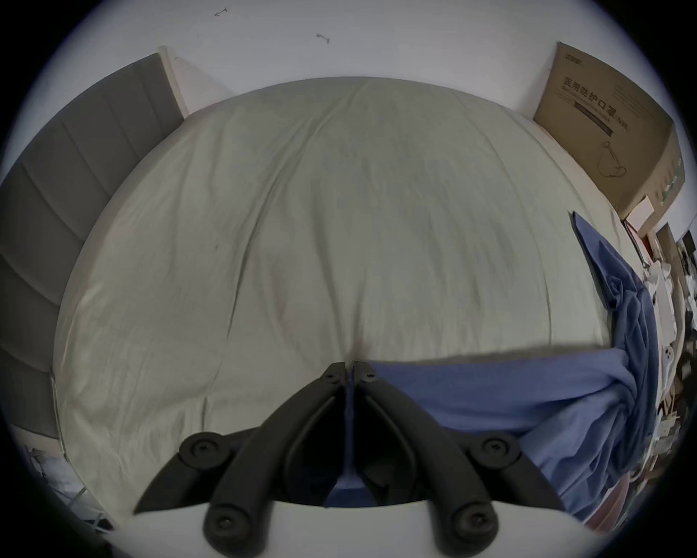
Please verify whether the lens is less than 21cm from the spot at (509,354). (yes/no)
yes
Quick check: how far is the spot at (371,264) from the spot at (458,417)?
13.4cm
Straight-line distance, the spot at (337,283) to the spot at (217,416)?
11.8cm
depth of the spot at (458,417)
12.0cm
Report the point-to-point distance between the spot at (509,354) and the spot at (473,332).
3.5cm
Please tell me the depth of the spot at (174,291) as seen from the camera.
13.0cm
